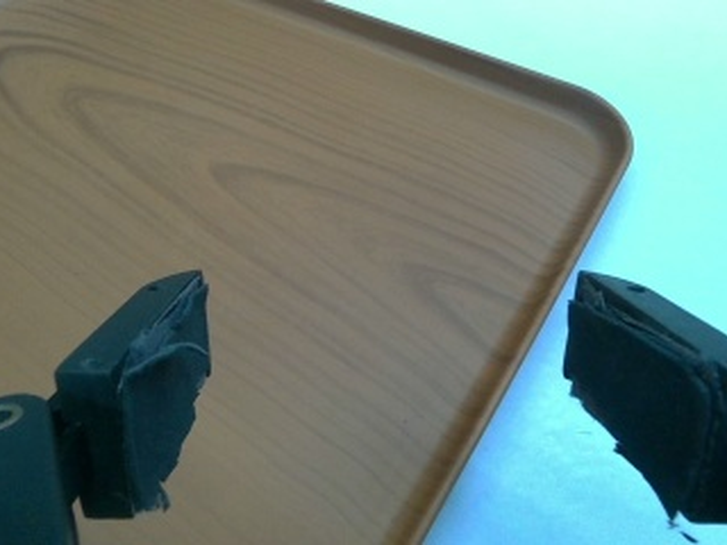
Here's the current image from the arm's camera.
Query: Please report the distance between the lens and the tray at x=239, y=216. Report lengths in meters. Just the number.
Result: 0.207
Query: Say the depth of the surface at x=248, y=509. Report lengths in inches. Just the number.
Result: 5.9
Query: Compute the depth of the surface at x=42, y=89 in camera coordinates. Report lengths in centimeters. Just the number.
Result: 25.7
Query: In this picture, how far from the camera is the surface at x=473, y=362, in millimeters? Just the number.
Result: 170
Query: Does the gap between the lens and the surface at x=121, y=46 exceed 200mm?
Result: yep
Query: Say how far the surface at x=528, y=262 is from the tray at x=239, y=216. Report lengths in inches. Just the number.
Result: 4.6
